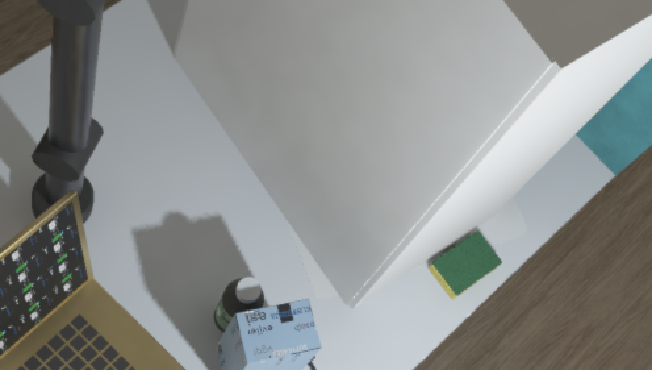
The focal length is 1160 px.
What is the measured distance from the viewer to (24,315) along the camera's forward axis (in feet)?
4.725

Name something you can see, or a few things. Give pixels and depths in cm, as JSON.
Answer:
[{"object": "bottle", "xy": [238, 300], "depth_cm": 146.7}, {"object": "box", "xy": [267, 345], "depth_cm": 140.1}, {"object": "sponge", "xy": [464, 265], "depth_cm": 164.7}]

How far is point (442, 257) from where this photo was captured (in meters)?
1.643

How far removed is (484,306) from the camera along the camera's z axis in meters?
2.595

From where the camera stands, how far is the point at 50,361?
4.852ft

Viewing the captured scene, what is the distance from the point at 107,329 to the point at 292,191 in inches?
11.79

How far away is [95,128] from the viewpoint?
4.568 ft

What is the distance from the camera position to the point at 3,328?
1418 mm

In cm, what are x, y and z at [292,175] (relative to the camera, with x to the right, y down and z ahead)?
(-4.4, -1.2, 154.7)

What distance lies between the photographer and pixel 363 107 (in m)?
1.291

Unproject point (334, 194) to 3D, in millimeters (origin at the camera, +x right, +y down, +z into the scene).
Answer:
(11, 12, 1466)

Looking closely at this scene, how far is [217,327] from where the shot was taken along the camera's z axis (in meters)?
1.557
